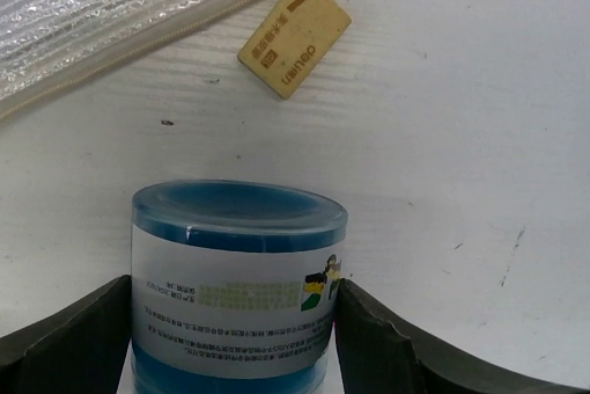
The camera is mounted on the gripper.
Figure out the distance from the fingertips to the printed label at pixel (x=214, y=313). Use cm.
3.6 centimetres
